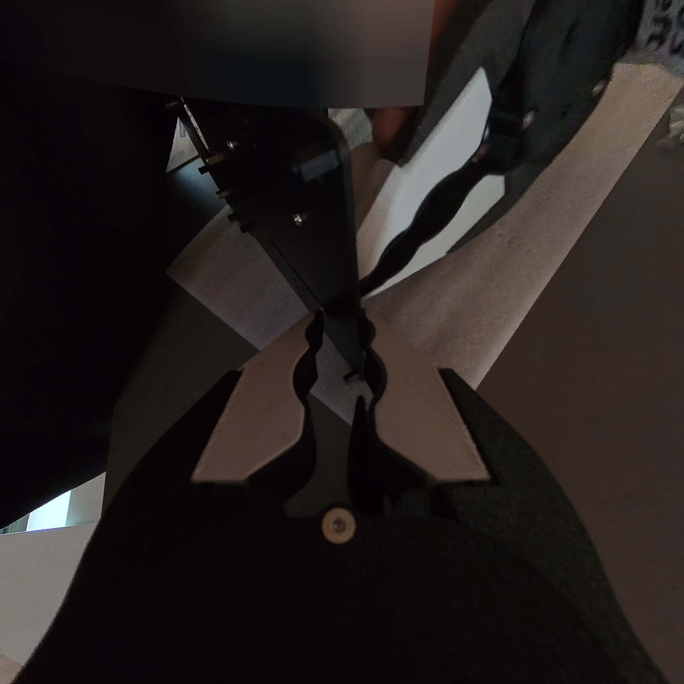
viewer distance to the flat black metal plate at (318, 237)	0.09 m
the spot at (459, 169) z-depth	0.12 m
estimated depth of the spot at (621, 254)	0.15 m
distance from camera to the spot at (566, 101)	0.12 m
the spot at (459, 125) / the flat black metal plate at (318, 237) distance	0.07 m
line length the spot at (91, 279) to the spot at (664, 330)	0.33 m
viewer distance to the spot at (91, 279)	0.19 m
